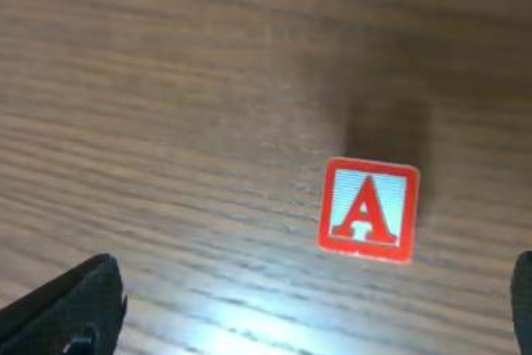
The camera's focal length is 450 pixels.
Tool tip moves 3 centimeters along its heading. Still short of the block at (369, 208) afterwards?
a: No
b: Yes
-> b
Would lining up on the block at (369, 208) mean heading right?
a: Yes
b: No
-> a
